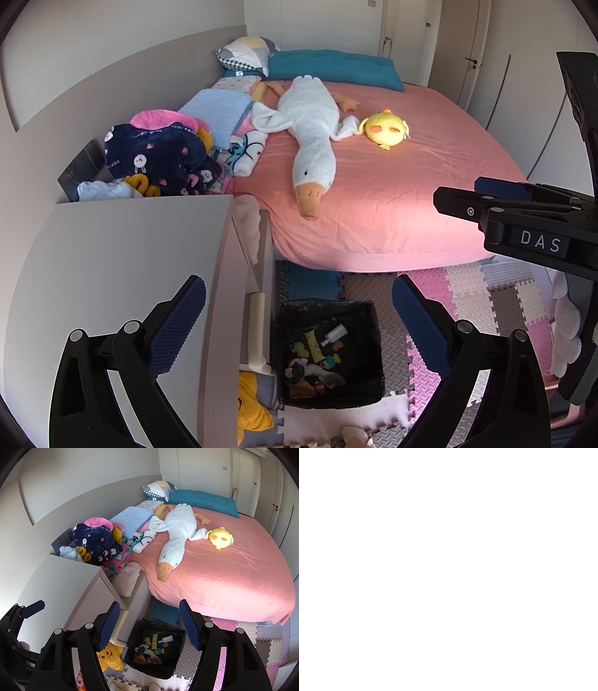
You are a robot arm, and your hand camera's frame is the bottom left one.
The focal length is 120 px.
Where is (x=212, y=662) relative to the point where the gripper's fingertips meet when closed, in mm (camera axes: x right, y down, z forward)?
(35, 15, -86)

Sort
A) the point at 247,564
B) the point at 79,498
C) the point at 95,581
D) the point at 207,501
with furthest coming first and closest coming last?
1. the point at 207,501
2. the point at 247,564
3. the point at 79,498
4. the point at 95,581

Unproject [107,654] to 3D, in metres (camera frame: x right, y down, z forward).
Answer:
(-0.326, 0.622, 0.680)

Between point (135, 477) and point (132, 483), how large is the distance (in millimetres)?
171

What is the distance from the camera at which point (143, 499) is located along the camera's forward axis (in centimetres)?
142.3

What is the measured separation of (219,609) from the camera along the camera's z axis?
0.719 m

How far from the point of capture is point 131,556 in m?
0.753

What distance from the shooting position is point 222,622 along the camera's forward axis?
0.800 metres

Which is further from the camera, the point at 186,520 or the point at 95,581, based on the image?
the point at 186,520

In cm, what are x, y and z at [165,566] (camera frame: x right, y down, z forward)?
(8.6, -3.9, 63.2)

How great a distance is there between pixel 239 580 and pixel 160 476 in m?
2.416

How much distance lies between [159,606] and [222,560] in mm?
656

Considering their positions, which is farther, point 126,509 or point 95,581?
point 126,509

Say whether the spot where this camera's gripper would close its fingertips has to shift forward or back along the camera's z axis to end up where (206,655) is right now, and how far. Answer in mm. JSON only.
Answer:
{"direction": "back", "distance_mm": 79}

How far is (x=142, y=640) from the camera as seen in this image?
0.797 m

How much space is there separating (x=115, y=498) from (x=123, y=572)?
79.7cm

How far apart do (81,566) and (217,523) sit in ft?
4.207

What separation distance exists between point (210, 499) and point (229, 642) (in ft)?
5.812

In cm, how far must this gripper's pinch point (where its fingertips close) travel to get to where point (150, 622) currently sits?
68.9

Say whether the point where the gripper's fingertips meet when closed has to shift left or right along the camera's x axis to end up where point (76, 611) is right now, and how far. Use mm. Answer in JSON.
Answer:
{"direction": "left", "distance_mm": 207}

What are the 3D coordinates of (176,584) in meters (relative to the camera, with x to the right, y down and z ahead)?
(0.171, 0.068, 0.700)

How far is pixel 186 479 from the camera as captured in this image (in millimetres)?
1777

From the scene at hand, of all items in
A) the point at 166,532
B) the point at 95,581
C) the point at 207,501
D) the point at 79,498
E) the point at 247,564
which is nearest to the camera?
the point at 95,581

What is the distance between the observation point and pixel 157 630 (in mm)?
819

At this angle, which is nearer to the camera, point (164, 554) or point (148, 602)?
point (164, 554)

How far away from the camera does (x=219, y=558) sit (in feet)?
2.253

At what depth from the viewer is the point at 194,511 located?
3.995 feet
